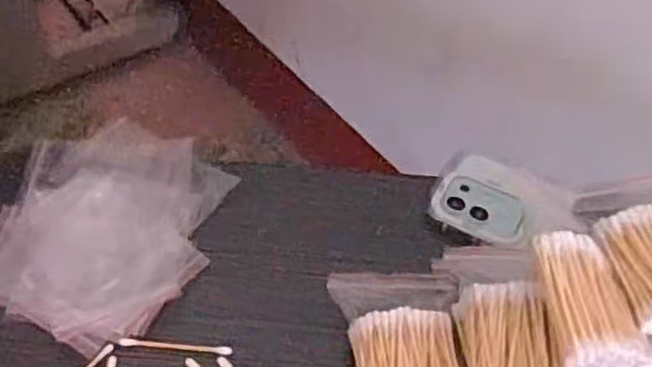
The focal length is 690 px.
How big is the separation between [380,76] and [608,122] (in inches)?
13.91

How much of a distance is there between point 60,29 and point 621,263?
1.227 meters

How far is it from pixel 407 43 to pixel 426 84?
64 millimetres

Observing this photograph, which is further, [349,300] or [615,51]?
[615,51]

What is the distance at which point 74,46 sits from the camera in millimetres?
1261

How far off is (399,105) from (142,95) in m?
0.536

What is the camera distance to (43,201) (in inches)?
18.72

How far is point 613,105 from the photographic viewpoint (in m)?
0.736

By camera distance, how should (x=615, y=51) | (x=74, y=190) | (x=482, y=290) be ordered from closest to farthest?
(x=482, y=290), (x=74, y=190), (x=615, y=51)

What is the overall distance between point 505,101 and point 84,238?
570mm

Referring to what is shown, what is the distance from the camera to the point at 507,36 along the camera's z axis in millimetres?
846

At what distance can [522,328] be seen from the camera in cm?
38.6

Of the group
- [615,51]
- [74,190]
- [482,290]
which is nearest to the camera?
[482,290]

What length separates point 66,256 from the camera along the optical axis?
44.8 centimetres

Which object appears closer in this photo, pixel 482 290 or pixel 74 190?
pixel 482 290

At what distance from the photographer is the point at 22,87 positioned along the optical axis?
3.946ft

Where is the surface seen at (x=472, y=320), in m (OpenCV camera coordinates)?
(0.081, 0.077, 0.398)

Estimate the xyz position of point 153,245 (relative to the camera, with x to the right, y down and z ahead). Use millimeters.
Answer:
(-119, 42, 463)

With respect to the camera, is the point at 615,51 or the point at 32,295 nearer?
the point at 32,295

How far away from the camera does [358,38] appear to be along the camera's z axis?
1.025 m

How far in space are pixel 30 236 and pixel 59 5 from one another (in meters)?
1.100

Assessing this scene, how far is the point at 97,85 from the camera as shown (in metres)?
1.291

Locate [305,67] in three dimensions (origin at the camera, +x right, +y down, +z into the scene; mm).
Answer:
(-36, -184, 1111)
